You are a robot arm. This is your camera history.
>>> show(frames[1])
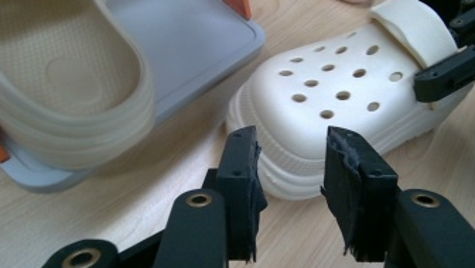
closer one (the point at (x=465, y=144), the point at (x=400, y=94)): The point at (x=400, y=94)
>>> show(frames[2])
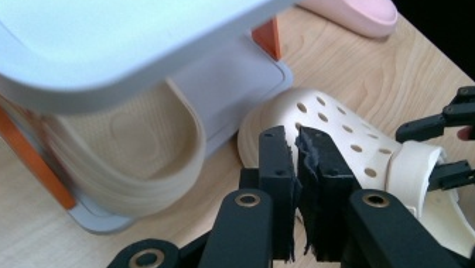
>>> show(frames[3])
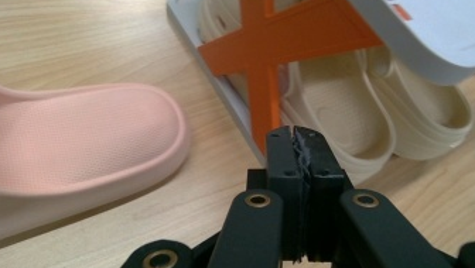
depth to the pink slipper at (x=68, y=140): 213 mm
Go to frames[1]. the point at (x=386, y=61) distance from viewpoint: 203 mm
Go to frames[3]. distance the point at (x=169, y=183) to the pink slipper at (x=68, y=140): 75 mm
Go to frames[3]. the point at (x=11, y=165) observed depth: 201 mm
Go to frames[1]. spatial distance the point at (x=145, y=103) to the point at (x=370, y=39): 161 mm
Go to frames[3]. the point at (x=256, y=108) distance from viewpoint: 245 mm
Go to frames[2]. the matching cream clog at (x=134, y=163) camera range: 207 mm
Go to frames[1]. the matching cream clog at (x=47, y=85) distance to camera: 191 mm
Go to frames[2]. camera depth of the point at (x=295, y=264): 244 mm
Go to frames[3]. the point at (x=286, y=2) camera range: 190 mm
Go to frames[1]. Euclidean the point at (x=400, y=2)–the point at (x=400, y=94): 75 mm
